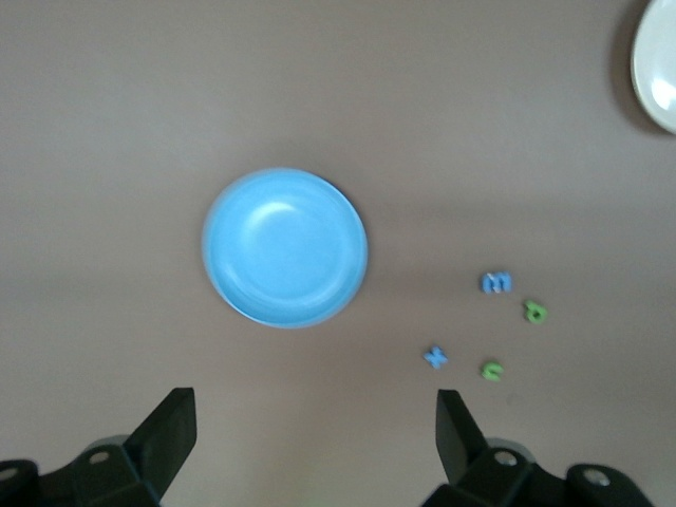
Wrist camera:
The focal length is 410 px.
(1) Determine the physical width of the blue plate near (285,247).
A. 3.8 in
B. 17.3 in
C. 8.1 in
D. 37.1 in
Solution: C.
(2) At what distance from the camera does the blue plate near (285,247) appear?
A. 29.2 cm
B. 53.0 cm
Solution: B.
